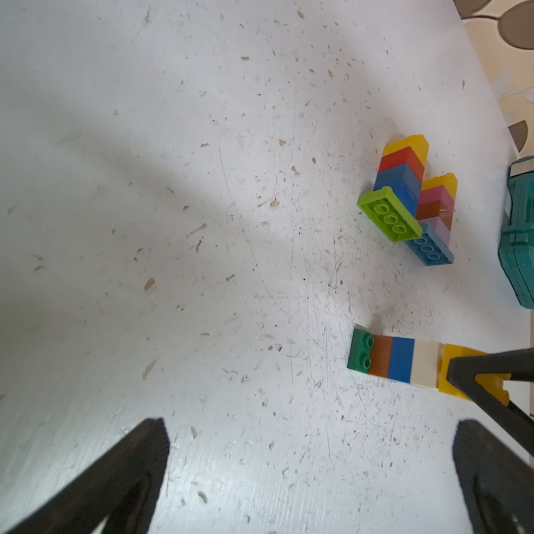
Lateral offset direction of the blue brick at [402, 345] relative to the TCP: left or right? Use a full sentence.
To grasp the blue brick at [402, 345], the jaws have to slide right.

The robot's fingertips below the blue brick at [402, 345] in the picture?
Yes.

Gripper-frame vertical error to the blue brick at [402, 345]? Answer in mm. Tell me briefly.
Shift 64 millimetres down.

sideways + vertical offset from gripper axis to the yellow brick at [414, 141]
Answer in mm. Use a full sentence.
It's 101 millimetres to the right and 60 millimetres up in the gripper's frame.

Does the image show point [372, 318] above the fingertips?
Yes.

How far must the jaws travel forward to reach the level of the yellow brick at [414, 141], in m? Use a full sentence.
Projected onto the approach axis, the distance from the fingertips to the yellow brick at [414, 141] comes to 0.25 metres.

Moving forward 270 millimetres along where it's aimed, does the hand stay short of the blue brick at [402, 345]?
No

